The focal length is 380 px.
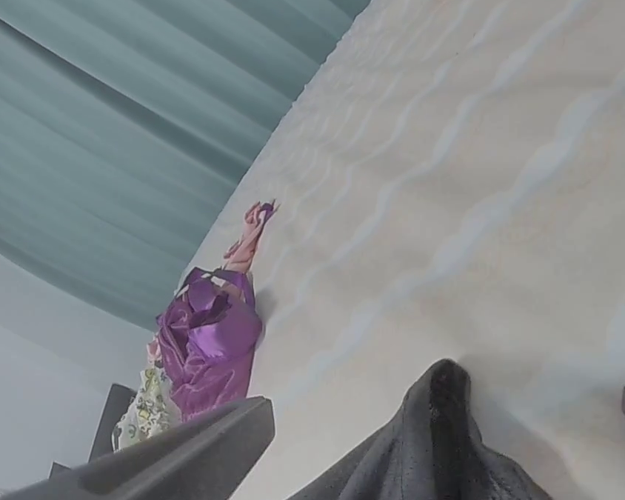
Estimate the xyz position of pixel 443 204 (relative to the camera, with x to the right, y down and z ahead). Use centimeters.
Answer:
(6.3, -2.2, 18.0)

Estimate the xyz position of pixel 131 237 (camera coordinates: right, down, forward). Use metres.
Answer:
(-1.041, -0.056, 2.222)

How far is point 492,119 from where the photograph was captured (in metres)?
0.17

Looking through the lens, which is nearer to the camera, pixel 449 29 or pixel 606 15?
pixel 606 15

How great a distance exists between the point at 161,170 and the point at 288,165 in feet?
4.68

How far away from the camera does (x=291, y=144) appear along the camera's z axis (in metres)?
0.74

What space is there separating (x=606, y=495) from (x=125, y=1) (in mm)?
1807

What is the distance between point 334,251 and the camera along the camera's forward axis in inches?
11.22

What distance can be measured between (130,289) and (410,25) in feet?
8.57

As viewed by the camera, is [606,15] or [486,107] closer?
[606,15]

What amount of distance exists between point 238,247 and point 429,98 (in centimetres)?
39.4

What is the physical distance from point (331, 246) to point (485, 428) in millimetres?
198

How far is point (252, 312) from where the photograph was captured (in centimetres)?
37.3

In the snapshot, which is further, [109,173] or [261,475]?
[109,173]

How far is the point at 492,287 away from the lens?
0.13 meters

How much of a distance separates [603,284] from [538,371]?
0.03m

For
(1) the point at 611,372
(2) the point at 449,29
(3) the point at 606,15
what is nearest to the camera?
(1) the point at 611,372

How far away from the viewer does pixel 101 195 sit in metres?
2.03

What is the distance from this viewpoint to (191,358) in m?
0.41

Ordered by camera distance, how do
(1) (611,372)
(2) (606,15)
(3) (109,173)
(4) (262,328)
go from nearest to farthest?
(1) (611,372)
(2) (606,15)
(4) (262,328)
(3) (109,173)

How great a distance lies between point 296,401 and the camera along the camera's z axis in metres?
0.24

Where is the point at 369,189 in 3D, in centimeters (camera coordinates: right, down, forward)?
(4.0, -4.3, 27.5)

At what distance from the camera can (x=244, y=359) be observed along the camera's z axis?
35.0cm
